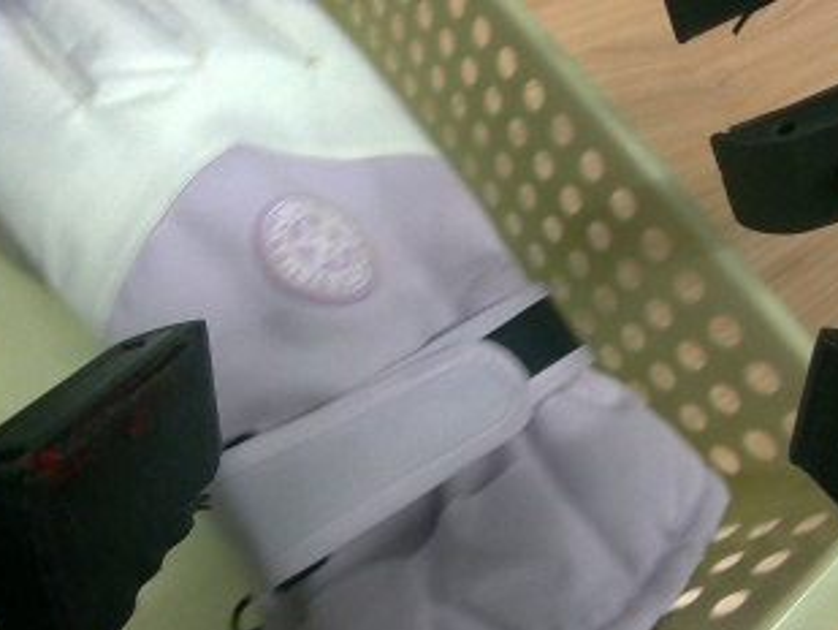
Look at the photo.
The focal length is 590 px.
Query: I'm curious how wide the round badge is. (Unit: centimetres) Round it.
Result: 3 cm.
Query: i need the depth for the round badge
(Unit: centimetres) Round it.
Result: 14 cm.
